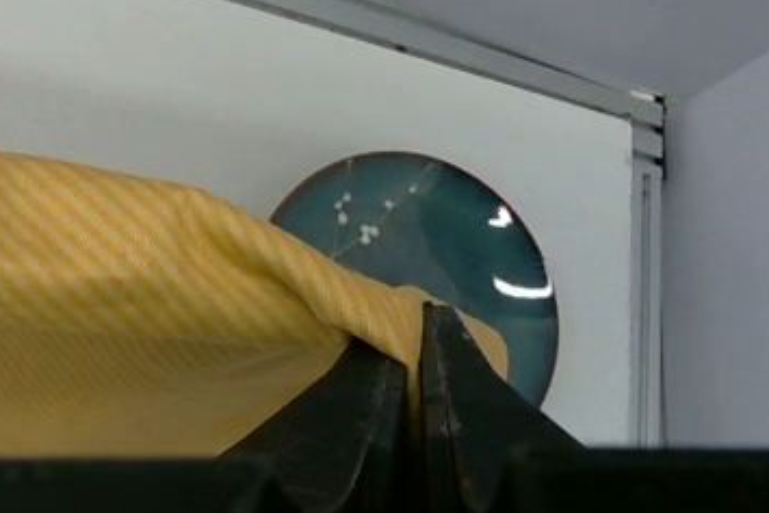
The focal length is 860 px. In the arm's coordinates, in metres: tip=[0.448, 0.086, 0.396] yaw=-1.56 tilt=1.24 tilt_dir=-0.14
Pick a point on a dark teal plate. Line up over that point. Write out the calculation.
Dark teal plate: pixel (440, 252)
Where the gripper would land: (154, 448)
Gap right in the image ≈ 0.174 m
Gap up in the image ≈ 0.132 m
Image right, in the arm's axes = (cos(yaw), sin(yaw)) = (cos(-1.56), sin(-1.56)) = (0.011, -1.000)
Image up, in the arm's axes = (-sin(yaw), cos(yaw)) = (1.000, 0.011)
Move = gap right * image right + gap up * image up = 0.174 * (0.011, -1.000) + 0.132 * (1.000, 0.011) = (0.134, -0.173) m
New position = tip + move = (0.448, 0.086) + (0.134, -0.173) = (0.582, -0.087) m
Length of the move = sqrt(0.134^2 + (-0.173)^2) = 0.219 m
Lined up already (within 0.02 m)? 0.219 >= 0.02, so no
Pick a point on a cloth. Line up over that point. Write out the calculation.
Cloth: pixel (9, 282)
Where the gripper would land: (154, 448)
Gap right in the image ≈ -0.066 m
Gap up in the image ≈ 0.004 m
Image right, in the arm's axes = (cos(yaw), sin(yaw)) = (cos(-1.56), sin(-1.56)) = (0.011, -1.000)
Image up, in the arm's axes = (-sin(yaw), cos(yaw)) = (1.000, 0.011)
Move = gap right * image right + gap up * image up = -0.066 * (0.011, -1.000) + 0.004 * (1.000, 0.011) = (0.003, 0.066) m
New position = tip + move = (0.448, 0.086) + (0.003, 0.066) = (0.451, 0.152) m
Length of the move = sqrt(0.003^2 + 0.066^2) = 0.066 m
Lined up already (within 0.02 m)? 0.066 >= 0.02, so no
